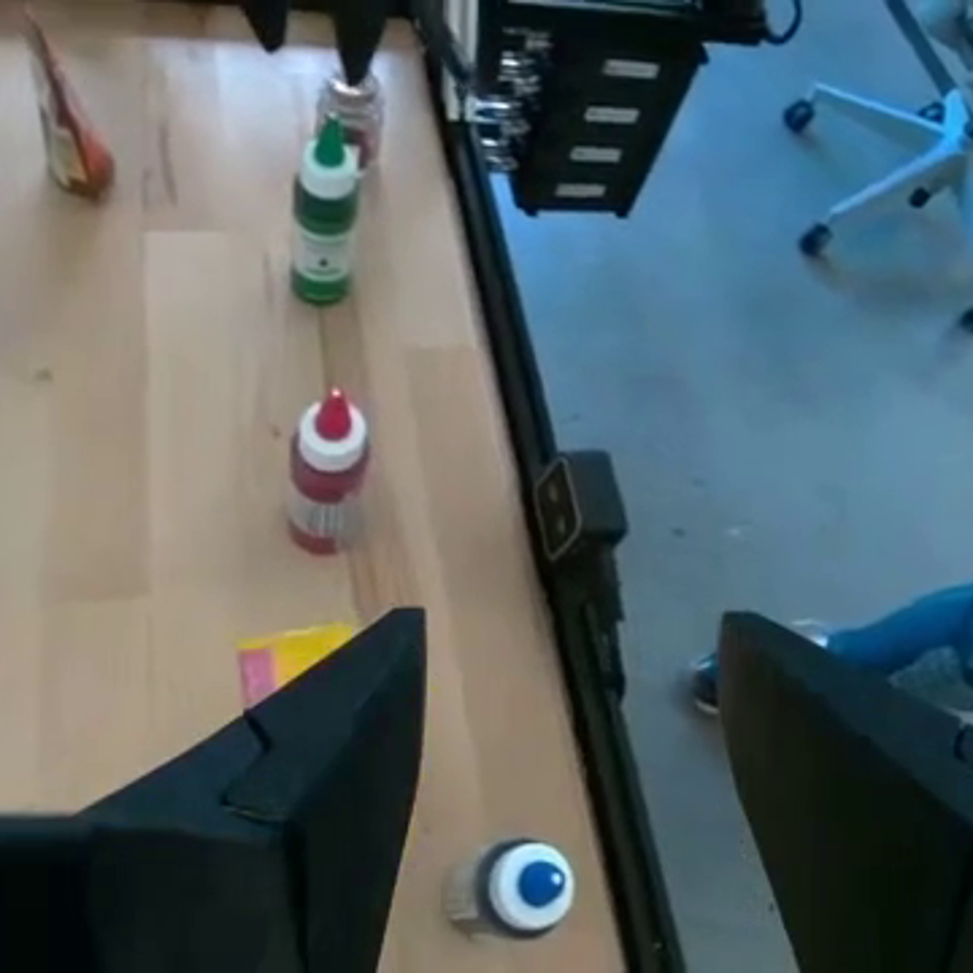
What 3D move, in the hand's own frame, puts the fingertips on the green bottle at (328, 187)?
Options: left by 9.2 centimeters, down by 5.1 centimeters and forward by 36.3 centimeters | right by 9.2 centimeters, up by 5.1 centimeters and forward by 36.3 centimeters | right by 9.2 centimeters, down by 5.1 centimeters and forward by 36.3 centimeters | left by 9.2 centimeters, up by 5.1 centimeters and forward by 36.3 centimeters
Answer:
left by 9.2 centimeters, up by 5.1 centimeters and forward by 36.3 centimeters
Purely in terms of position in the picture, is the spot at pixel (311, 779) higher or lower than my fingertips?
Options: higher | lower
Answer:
lower
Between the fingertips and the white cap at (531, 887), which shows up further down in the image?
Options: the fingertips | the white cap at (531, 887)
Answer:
the white cap at (531, 887)
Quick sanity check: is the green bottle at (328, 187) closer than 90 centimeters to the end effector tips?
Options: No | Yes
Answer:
Yes
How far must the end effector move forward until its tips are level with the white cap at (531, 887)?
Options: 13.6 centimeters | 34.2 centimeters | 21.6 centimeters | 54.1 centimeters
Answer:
13.6 centimeters
